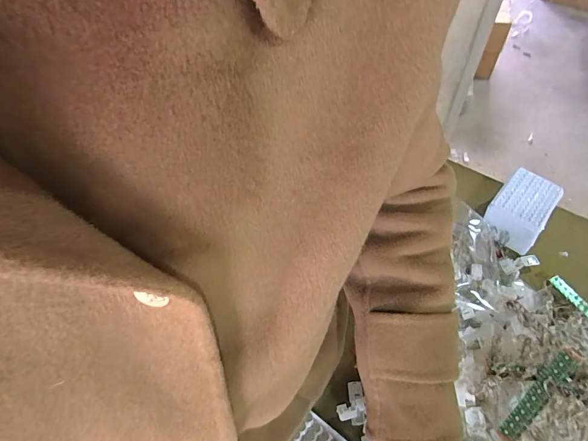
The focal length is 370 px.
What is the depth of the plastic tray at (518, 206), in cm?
66.9
